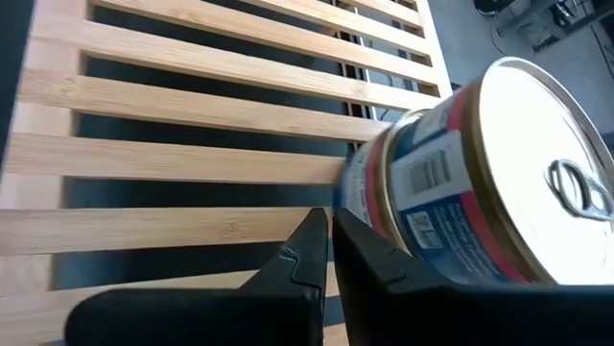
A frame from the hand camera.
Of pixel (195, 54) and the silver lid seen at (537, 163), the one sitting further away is pixel (195, 54).
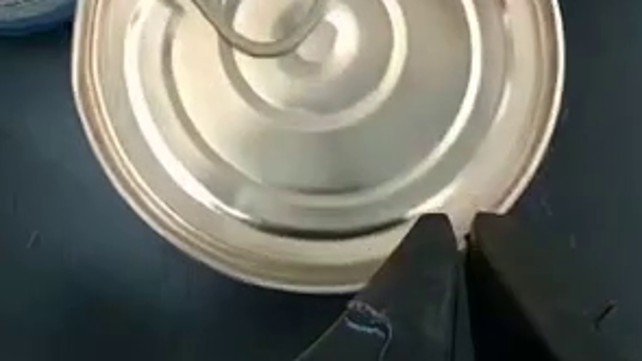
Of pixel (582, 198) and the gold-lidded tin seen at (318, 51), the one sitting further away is pixel (582, 198).
